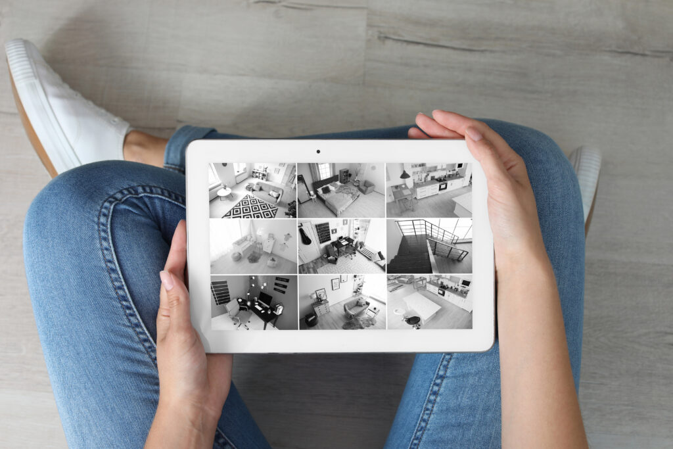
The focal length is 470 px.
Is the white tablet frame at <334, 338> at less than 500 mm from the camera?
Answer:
Yes.
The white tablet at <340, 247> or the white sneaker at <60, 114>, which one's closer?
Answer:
That's the white tablet.
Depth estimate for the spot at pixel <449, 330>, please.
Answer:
Depth: 358 mm.
